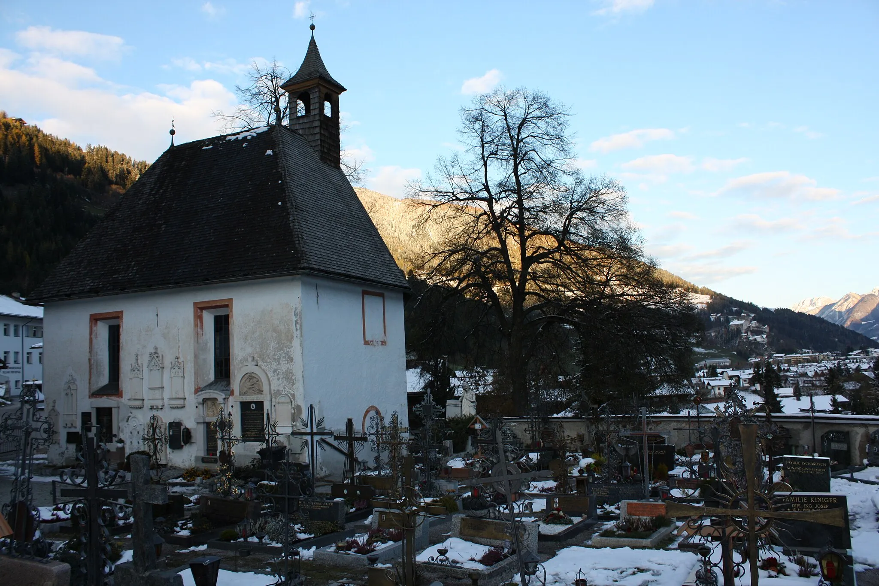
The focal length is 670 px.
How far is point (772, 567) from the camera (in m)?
7.922
